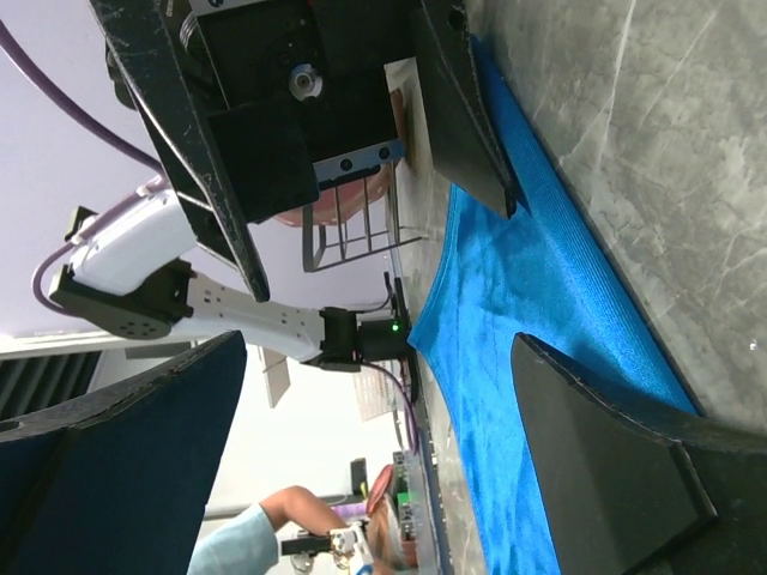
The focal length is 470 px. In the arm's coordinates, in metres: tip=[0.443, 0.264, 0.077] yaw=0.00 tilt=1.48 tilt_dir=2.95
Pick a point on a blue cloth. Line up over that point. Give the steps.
Blue cloth: at (533, 274)
Spot straight below the gripper: (557, 331)
Error right in the image ≈ -0.025 m
Error up in the image ≈ 0.004 m
Image right, in the arm's axes = (cos(yaw), sin(yaw)) = (cos(0.00), sin(0.00)) = (1.000, 0.000)
Image up, in the arm's axes = (-sin(yaw), cos(yaw)) = (0.000, 1.000)
Move = error right · image right + error up · image up = -0.025 · (1.000, 0.000) + 0.004 · (0.000, 1.000) = (-0.025, 0.004) m
Target = tip + move = (0.443, 0.264) + (-0.025, 0.004) = (0.418, 0.268) m
Distance to move = √((-0.025)² + 0.004²) = 0.025 m
Lined up before the move (within 0.02 m)? 0.025 ≥ 0.02, so no
